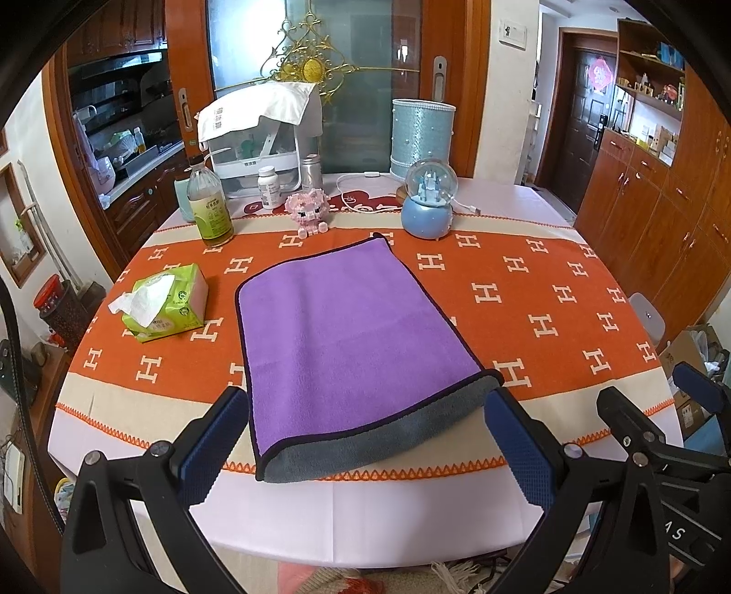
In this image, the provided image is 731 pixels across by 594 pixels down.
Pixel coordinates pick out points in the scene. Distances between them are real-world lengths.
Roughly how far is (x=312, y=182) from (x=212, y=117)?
0.329 meters

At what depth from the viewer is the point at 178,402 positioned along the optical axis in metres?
0.297

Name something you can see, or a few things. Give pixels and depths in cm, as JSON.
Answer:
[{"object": "purple towel", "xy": [347, 338], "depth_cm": 36.5}, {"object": "teal cylinder", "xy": [423, 137], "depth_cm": 48.0}, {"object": "white appliance", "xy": [261, 137], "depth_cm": 58.0}, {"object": "blue snow globe", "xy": [430, 201], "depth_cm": 48.2}, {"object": "pink block pig", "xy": [306, 210], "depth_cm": 50.1}, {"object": "orange H-patterned tablecloth", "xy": [548, 310], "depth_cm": 40.0}]

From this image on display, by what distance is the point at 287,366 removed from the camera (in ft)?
1.095

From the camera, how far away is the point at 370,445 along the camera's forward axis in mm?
266

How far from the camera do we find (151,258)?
0.517m

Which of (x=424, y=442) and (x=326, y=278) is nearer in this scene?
(x=424, y=442)

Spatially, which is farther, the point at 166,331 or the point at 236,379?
the point at 166,331

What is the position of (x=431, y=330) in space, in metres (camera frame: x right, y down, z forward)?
(0.091, 0.029, 0.374)

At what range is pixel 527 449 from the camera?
2.91 inches

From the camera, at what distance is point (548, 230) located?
0.573m

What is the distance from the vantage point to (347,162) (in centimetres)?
80.9

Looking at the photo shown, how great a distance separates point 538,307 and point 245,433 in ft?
1.542

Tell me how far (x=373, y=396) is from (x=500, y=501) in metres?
0.193

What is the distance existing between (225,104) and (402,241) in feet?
1.838

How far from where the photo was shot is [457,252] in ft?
1.633

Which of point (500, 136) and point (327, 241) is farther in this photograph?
point (500, 136)

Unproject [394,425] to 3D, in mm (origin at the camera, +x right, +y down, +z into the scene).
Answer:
(33, 123, 282)
